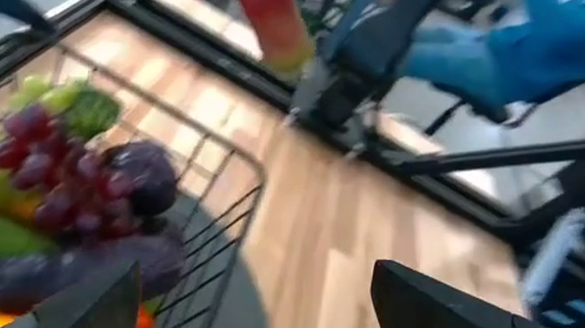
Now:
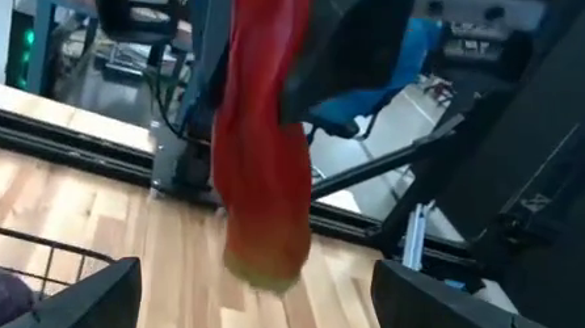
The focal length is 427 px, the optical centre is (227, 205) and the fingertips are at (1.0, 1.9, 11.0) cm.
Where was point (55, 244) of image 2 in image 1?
[211, 133]
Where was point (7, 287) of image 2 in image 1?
[158, 160]
